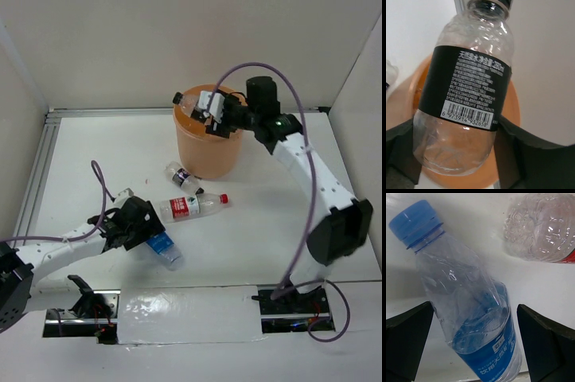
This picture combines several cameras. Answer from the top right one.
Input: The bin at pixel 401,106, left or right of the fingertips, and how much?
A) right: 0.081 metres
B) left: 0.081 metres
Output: B
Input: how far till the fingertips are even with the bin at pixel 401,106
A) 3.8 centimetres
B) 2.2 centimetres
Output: A
